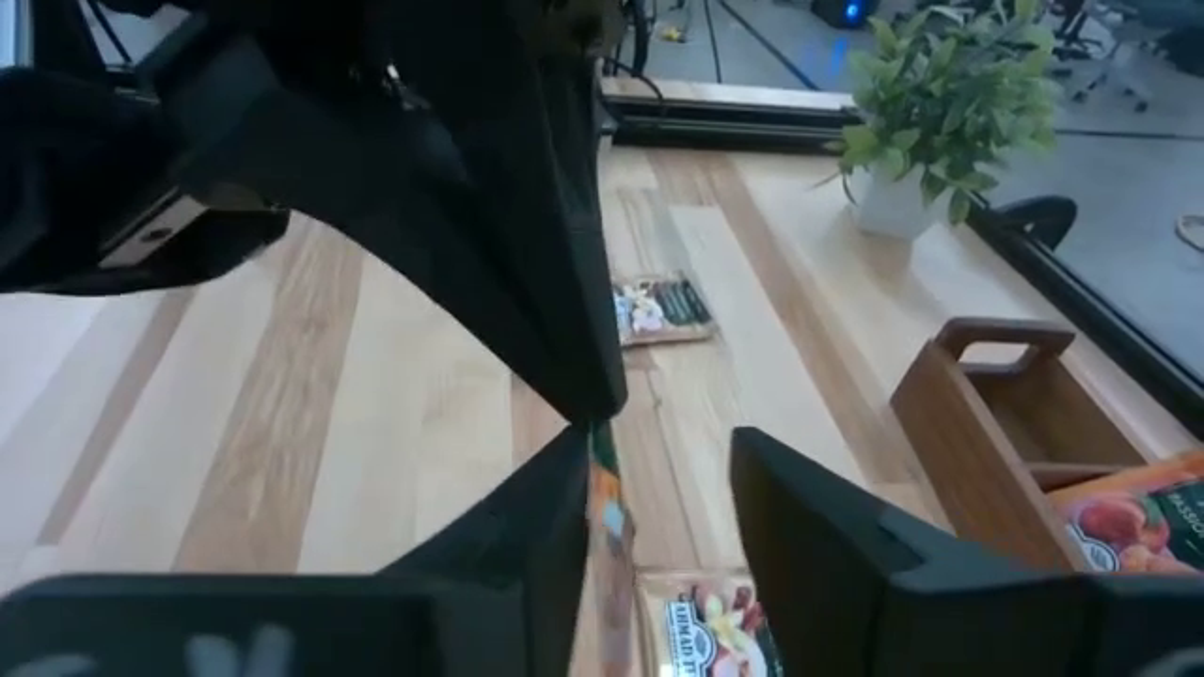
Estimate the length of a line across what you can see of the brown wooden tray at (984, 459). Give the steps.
Real size ≈ 9.2 cm
Opposite edges: (935, 491), (1094, 401)
Size in pixels = √((1094 − 935)² + (491 − 401)²) = 183 px
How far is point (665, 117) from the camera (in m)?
0.587
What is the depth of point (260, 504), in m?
0.257
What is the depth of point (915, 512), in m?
0.297
